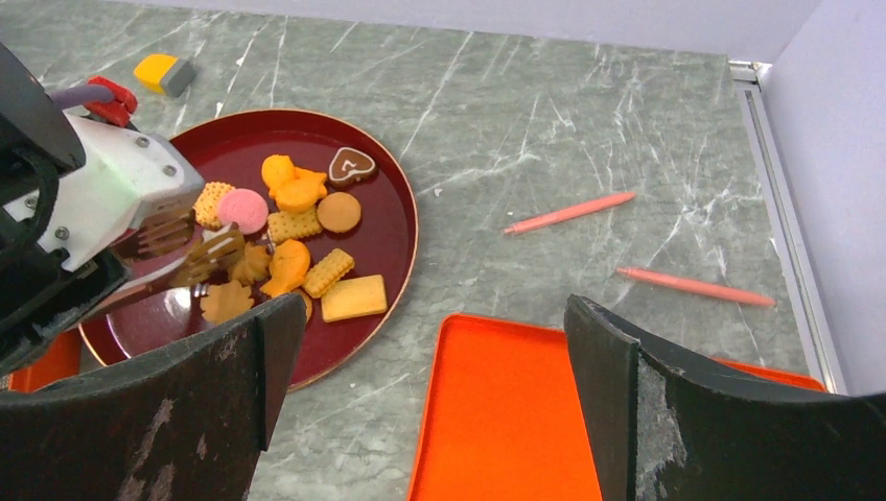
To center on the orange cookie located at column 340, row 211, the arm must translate left.
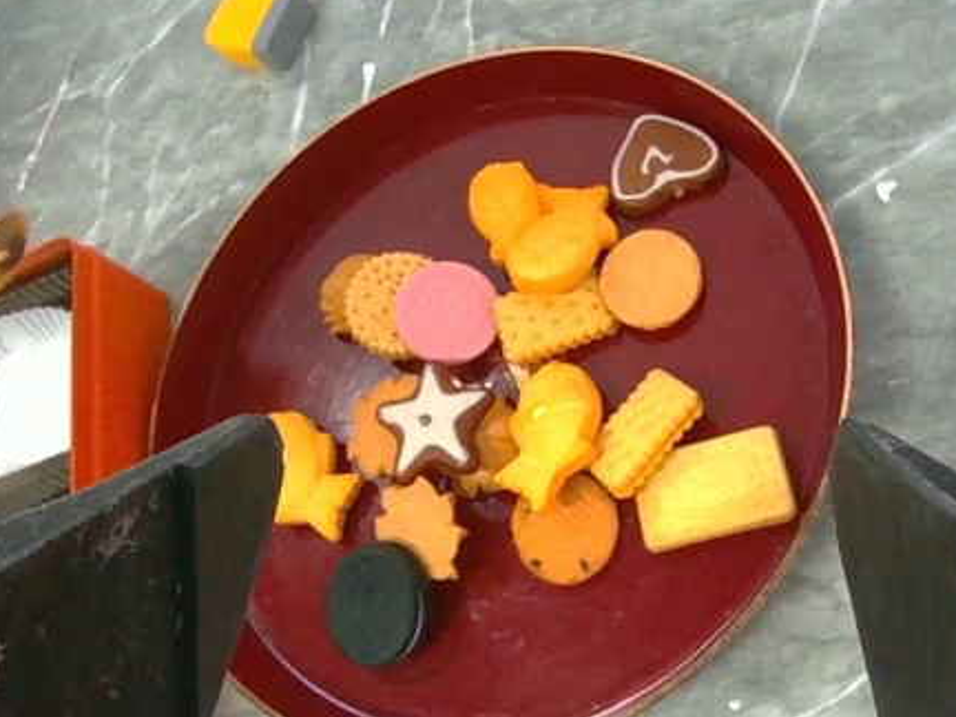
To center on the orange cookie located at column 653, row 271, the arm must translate right.
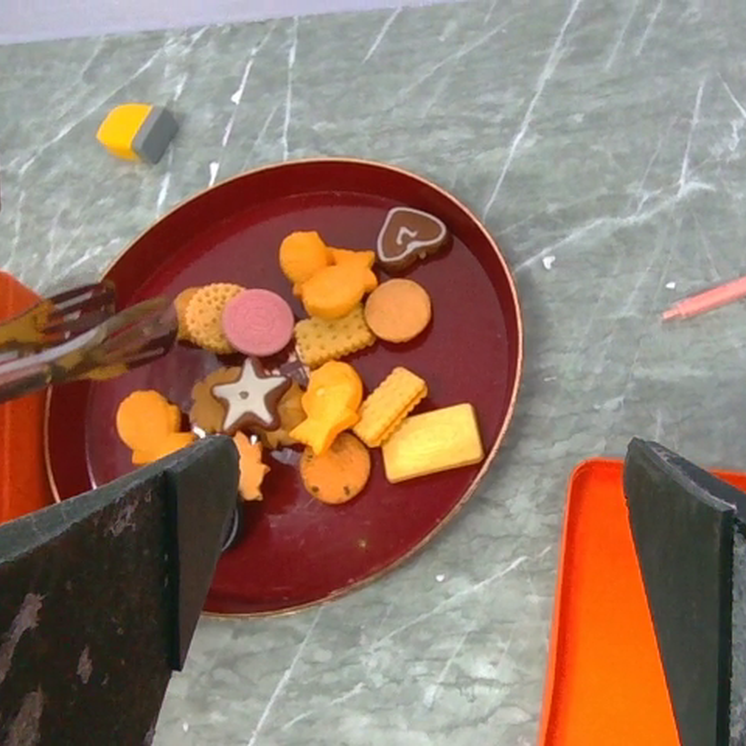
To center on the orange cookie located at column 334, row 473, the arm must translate left.
